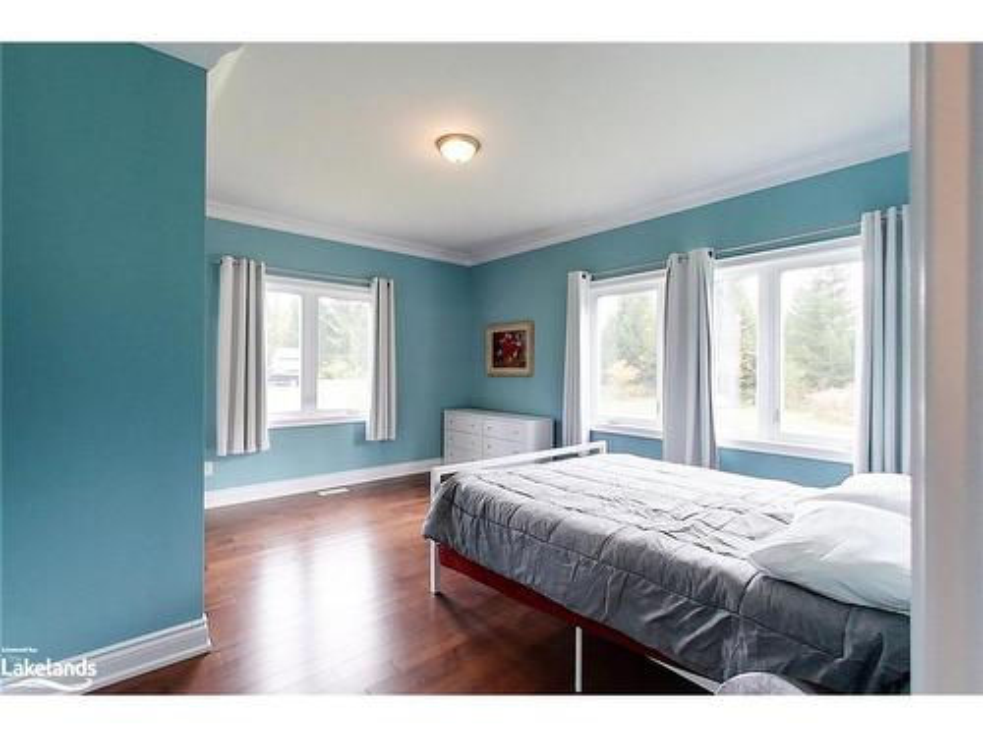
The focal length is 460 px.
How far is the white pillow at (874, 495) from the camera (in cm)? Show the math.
Edges: (825, 491), (910, 509)
Actual span ≈ 30.6 cm
Span in pixels = √((910 − 825)² + (509 − 491)²) = 87 px
Depth = focal length × actual span ÷ span in pixels = 460 × 30.6 ÷ 87 = 161.8 cm
